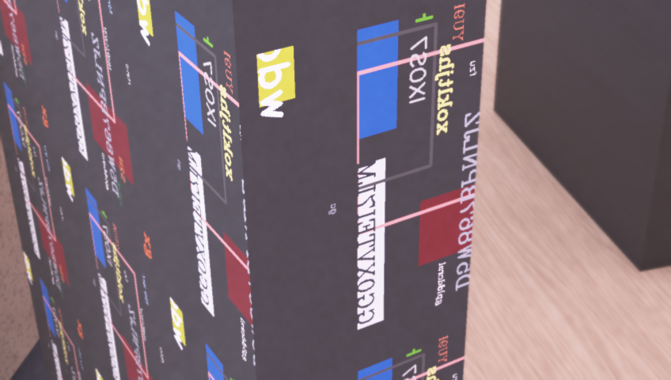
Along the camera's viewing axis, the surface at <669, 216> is 2094 millimetres out.
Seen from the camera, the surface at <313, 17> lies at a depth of 191 millimetres.
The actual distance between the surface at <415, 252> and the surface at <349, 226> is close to 20 millimetres.
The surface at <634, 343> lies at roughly 1965 millimetres from the camera.
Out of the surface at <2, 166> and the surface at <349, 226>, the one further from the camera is the surface at <2, 166>.
